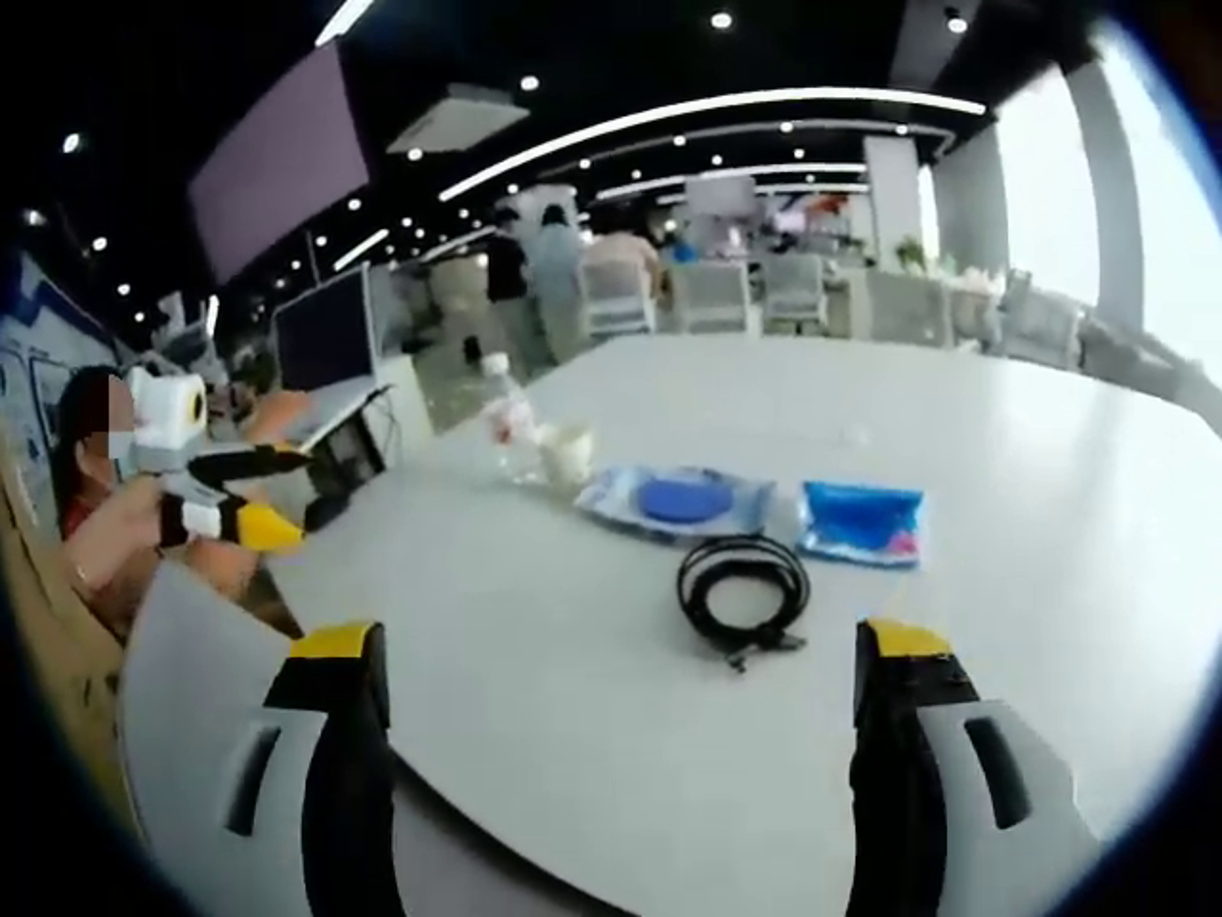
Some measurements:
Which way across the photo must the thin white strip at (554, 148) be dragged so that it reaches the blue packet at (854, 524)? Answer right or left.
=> right
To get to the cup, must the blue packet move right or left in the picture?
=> left
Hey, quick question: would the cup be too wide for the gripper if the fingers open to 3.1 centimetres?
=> Yes
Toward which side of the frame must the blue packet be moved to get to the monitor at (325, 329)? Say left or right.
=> left
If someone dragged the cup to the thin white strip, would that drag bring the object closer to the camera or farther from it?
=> farther
